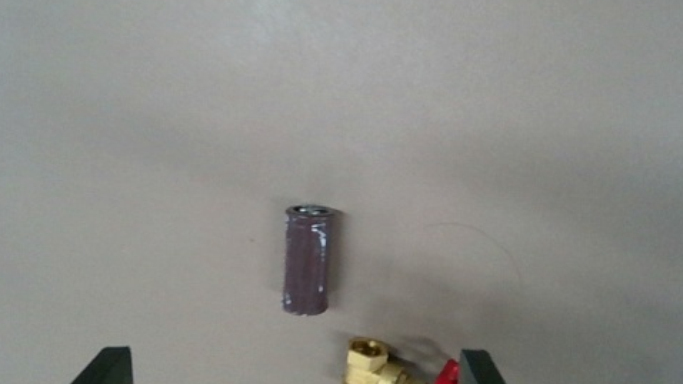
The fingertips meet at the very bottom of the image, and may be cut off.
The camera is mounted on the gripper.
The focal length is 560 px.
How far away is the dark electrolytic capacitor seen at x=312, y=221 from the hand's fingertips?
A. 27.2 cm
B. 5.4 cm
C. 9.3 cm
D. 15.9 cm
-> D.
